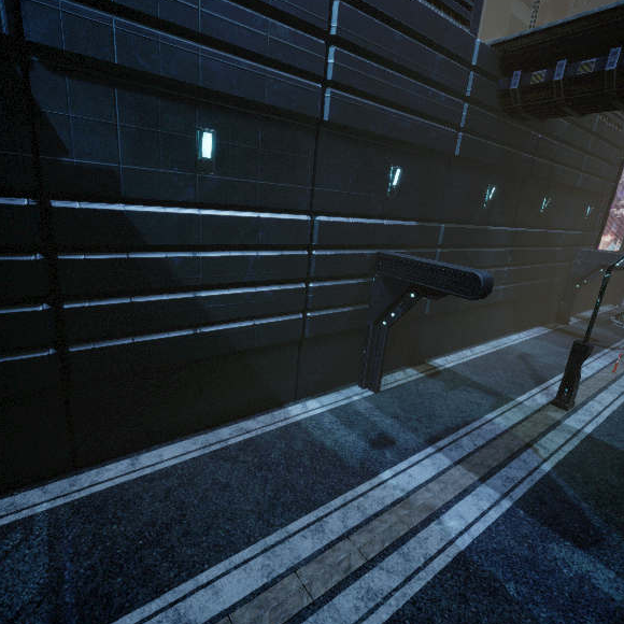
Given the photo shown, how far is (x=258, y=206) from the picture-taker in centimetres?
856

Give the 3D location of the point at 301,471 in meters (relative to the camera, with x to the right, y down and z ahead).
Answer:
(-0.26, 3.88, 8.48)

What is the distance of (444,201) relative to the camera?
42.4 feet

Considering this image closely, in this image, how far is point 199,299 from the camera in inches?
321

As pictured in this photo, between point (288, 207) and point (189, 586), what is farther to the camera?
point (288, 207)

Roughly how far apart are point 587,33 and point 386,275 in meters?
9.12

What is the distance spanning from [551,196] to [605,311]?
15.5m

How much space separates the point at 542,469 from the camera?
9383 mm

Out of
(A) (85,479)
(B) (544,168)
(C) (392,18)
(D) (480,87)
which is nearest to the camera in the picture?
(A) (85,479)

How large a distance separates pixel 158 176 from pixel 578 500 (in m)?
12.1

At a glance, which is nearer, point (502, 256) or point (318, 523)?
point (318, 523)

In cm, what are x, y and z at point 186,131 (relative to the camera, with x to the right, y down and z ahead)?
(-265, -380, 710)

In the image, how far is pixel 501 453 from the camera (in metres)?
9.82

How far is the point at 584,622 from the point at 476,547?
1742 millimetres

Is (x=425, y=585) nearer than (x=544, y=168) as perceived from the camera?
Yes

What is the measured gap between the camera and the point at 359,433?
33.2 ft

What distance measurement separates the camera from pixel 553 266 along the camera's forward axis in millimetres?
20414

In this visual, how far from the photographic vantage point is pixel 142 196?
6.98 m

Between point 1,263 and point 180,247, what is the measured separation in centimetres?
309

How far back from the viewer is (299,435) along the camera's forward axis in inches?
385

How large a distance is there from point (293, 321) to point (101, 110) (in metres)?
6.45

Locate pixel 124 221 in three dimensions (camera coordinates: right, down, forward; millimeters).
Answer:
(-3741, -1814, 6736)

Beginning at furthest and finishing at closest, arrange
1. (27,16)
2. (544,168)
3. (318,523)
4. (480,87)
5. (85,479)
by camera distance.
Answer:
(544,168) > (480,87) > (85,479) > (318,523) > (27,16)
